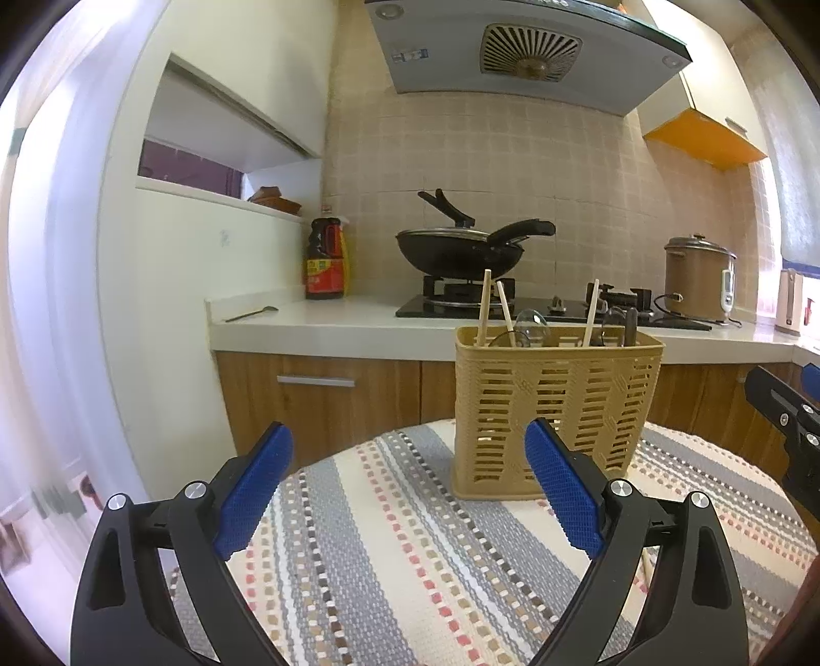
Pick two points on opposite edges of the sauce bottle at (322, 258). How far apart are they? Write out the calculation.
Real span ≈ 12.7 cm
Edge pixels: (304, 258), (347, 258)
Apparent span = 347 - 304 = 43 px
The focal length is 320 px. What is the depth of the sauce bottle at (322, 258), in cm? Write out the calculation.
Distance from the camera = focal length * real span / apparent span = 320 * 12.7 / 43 = 94.5 cm
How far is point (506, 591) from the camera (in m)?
0.154
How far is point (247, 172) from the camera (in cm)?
97.1
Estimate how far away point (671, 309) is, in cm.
72.3
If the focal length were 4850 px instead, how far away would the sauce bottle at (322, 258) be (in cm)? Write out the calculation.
Distance from the camera = focal length * real span / apparent span = 4850 * 12.7 / 43 = 1432.4 cm
